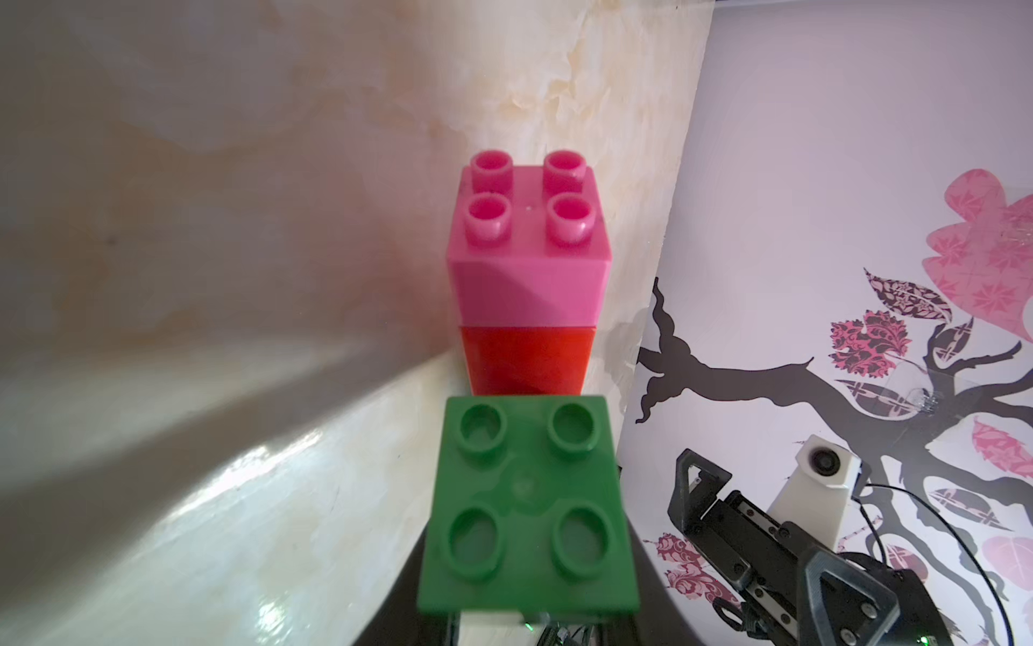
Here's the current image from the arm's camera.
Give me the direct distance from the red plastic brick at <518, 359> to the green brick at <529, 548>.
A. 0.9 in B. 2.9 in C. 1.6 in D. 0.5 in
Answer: C
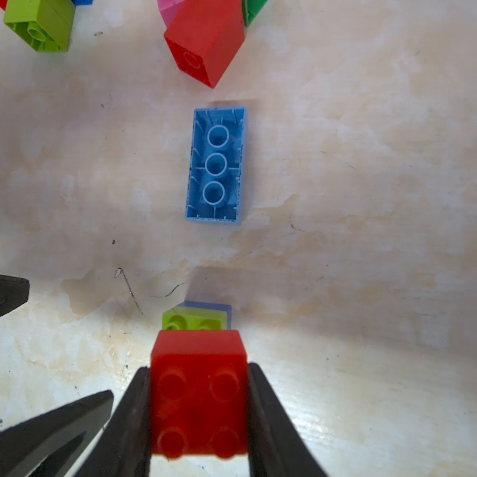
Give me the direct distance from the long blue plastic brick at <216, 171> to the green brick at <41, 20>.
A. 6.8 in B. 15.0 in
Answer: A
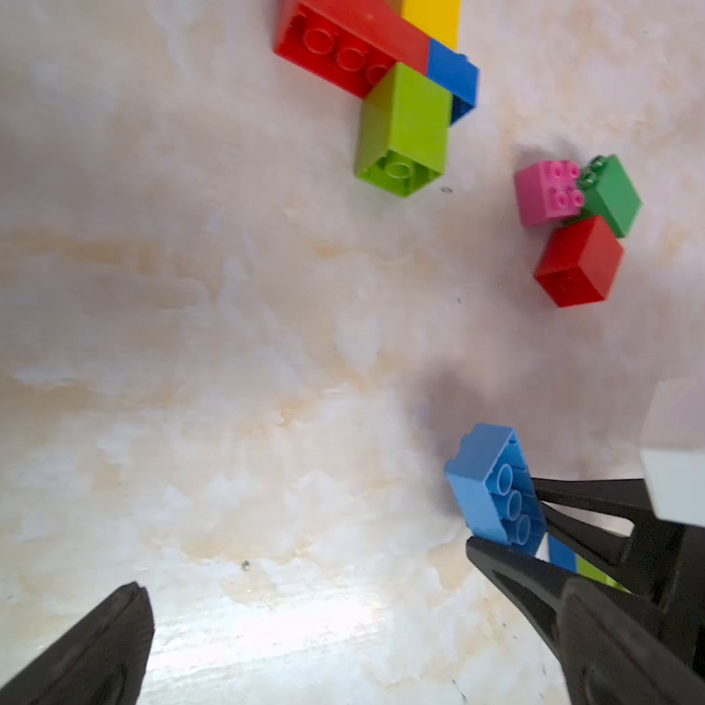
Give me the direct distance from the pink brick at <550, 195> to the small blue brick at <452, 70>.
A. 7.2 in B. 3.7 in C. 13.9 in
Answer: B
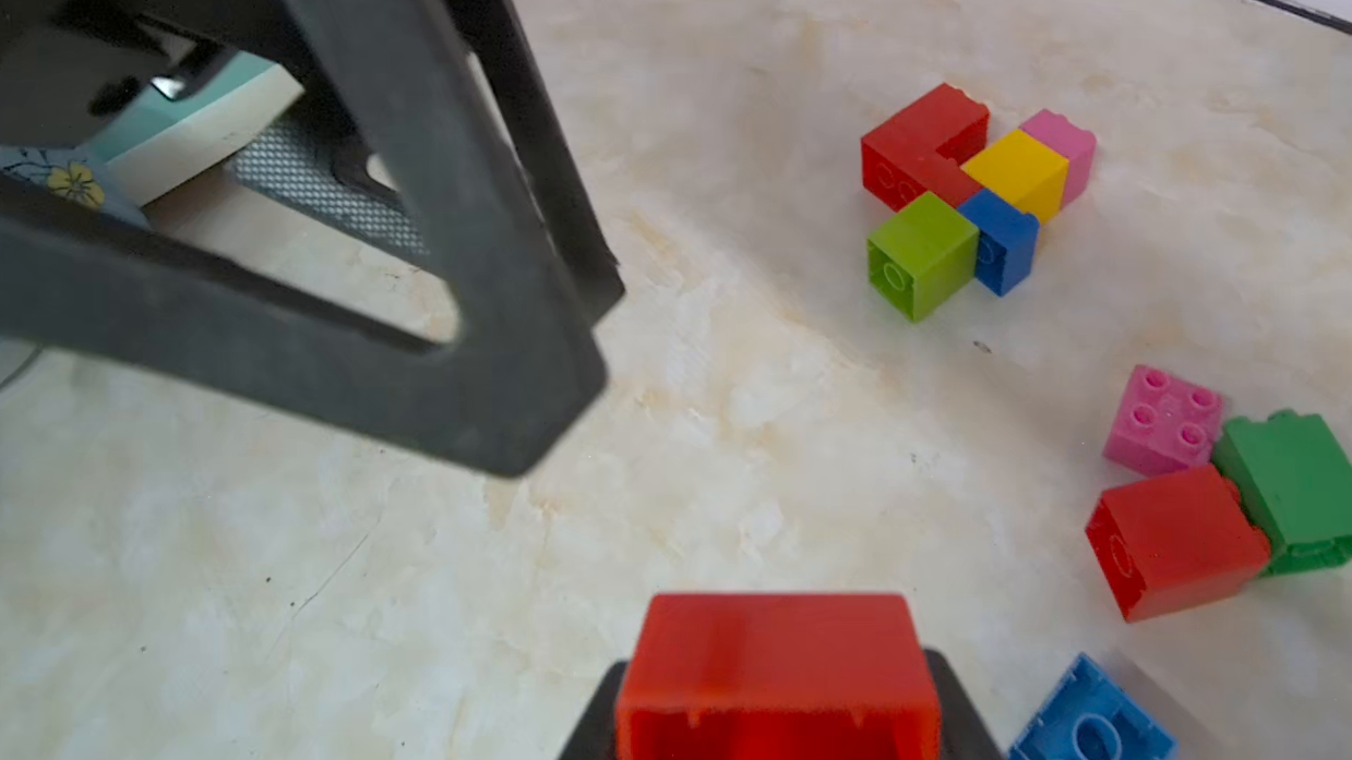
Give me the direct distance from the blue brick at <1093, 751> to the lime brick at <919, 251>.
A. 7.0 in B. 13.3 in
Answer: A
